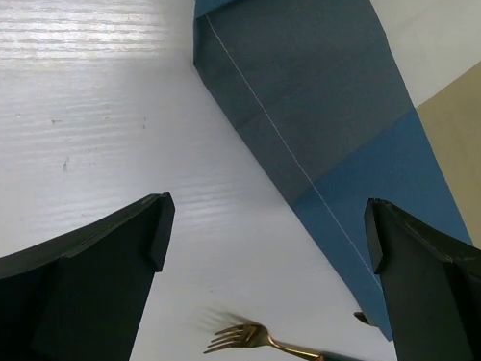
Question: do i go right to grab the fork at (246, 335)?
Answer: no

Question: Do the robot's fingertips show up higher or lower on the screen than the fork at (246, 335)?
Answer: higher

